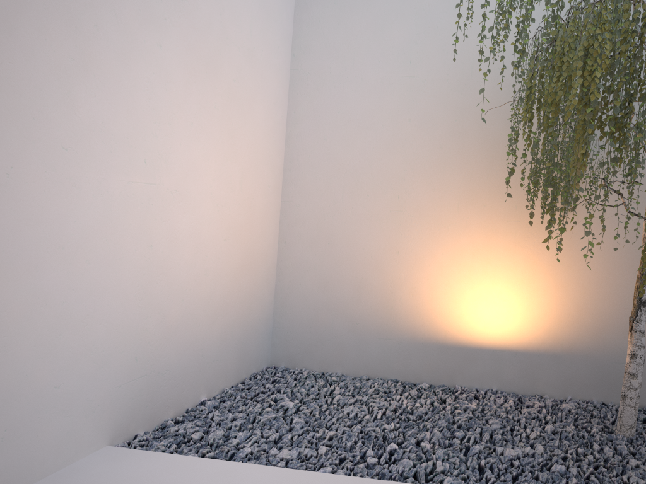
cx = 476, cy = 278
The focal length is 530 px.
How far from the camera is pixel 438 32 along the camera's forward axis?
344 cm

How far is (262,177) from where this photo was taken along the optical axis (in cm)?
333

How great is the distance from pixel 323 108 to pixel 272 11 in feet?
2.06

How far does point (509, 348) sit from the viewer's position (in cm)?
357

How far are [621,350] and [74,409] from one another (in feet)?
9.56

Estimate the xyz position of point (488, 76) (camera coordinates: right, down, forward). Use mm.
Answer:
(80, -1304, 3434)

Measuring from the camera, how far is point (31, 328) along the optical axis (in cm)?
184

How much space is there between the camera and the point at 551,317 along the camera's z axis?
3527 mm

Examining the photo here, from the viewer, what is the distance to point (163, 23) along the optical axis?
2.32 m

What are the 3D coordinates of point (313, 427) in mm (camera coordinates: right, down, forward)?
(-804, 774, 2740)

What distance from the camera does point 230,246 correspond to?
306 centimetres

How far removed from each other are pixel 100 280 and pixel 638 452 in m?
2.61

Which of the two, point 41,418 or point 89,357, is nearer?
point 41,418

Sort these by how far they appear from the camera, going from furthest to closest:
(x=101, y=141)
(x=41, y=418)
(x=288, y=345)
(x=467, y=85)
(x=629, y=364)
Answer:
(x=288, y=345) > (x=467, y=85) > (x=629, y=364) > (x=101, y=141) > (x=41, y=418)

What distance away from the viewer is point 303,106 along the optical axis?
3558mm

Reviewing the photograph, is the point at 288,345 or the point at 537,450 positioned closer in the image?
the point at 537,450

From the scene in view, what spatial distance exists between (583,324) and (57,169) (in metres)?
2.84

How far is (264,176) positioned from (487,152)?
4.70 feet

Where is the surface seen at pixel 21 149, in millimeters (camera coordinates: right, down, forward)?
(-1483, -419, 1734)

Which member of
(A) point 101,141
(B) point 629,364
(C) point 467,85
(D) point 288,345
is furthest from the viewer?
(D) point 288,345

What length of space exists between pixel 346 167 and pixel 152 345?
1641 mm

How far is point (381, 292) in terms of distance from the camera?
3615 mm

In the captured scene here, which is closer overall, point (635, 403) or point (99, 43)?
point (99, 43)
